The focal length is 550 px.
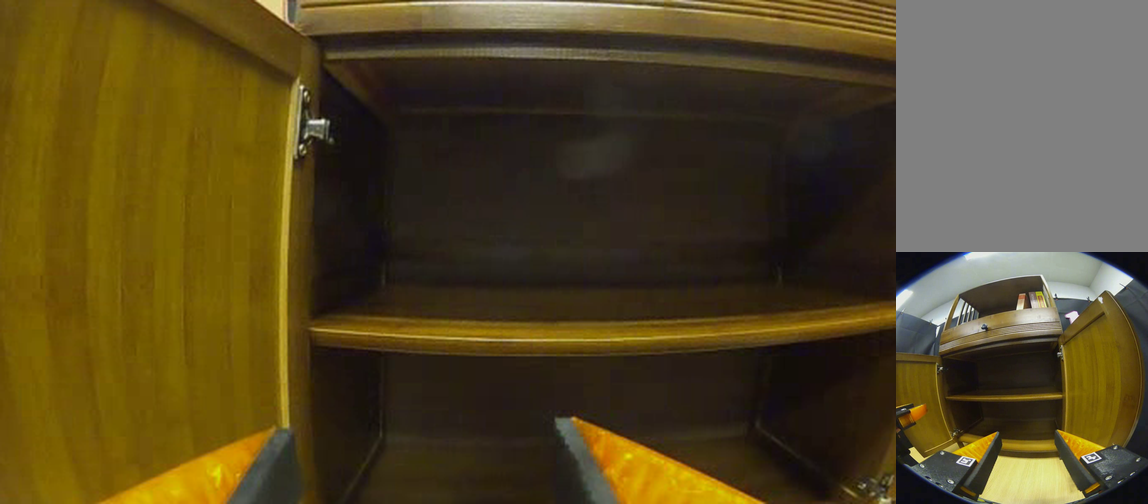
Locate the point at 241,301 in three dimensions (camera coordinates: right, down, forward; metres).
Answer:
(-0.122, 0.036, 0.302)

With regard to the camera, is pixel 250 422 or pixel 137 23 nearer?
pixel 137 23

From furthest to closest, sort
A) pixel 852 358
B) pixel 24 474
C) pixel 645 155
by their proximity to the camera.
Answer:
pixel 645 155, pixel 852 358, pixel 24 474

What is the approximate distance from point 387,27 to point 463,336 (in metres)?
0.25

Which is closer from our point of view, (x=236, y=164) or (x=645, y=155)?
(x=236, y=164)

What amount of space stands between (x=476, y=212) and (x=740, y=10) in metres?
0.43

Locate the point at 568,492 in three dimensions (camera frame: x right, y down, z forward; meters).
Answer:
(0.033, 0.073, 0.129)

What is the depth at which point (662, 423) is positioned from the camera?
746 mm

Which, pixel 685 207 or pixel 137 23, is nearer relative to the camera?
pixel 137 23

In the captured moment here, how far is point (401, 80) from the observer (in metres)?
0.46

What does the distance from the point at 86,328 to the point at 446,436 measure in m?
0.65

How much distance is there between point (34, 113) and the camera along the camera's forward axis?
5.46 inches

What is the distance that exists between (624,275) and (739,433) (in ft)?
1.21

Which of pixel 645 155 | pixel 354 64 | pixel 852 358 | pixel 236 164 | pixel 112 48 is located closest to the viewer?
pixel 112 48

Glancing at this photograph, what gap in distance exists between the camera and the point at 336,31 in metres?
0.35

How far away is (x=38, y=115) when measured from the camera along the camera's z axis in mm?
141

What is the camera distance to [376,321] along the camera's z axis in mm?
415

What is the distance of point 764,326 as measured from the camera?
1.221 ft

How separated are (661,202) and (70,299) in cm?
67.7

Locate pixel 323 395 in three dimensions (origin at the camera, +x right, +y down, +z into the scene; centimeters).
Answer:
(-10.3, 14.1, 43.7)

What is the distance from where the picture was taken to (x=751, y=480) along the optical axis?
0.55 metres

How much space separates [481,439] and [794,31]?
69.6 cm

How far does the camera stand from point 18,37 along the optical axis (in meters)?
0.12
